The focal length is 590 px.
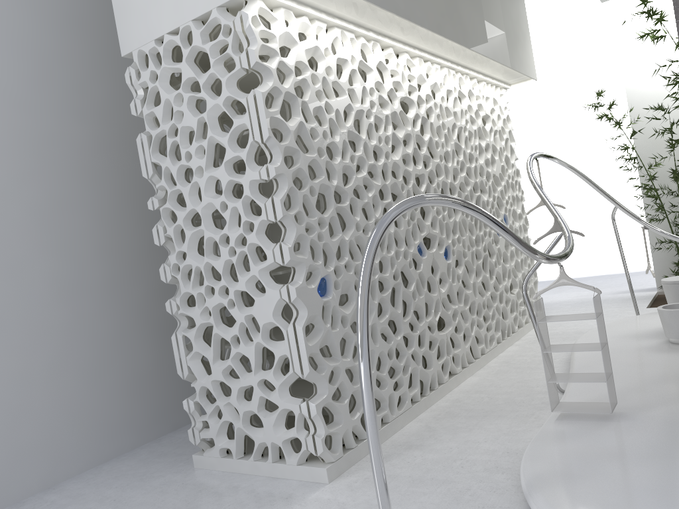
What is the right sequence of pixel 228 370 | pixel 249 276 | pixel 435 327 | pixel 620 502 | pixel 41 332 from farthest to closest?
1. pixel 435 327
2. pixel 41 332
3. pixel 228 370
4. pixel 249 276
5. pixel 620 502

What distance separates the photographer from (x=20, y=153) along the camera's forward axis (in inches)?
184

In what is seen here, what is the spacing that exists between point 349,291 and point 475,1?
3578mm

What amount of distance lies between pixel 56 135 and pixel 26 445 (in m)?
2.48

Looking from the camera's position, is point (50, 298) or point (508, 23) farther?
point (508, 23)

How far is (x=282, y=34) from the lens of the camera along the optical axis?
3907 millimetres

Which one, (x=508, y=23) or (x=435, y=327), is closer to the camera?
(x=435, y=327)

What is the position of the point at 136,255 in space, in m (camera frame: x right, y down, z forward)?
(-1.87, 0.01, 5.43)

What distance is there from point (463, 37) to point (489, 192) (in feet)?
6.32

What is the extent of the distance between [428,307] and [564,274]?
1.71 m

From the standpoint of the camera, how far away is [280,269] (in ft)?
14.3

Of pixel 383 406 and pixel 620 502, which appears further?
pixel 383 406

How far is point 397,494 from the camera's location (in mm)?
3390

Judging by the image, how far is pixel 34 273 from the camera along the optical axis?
15.2 feet

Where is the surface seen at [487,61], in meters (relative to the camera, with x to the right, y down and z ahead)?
(1.61, -2.11, 6.43)

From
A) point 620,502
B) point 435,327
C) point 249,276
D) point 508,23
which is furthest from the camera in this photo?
point 508,23

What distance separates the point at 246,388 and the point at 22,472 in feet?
6.15

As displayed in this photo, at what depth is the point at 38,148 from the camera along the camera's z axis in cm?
479

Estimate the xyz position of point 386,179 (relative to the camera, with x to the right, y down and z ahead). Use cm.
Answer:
(39, -62, 488)

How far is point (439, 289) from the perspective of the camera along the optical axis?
5362 mm

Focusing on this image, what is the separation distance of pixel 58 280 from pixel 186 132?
5.76 feet

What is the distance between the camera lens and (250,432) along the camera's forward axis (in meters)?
4.05

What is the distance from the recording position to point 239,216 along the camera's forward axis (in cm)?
403
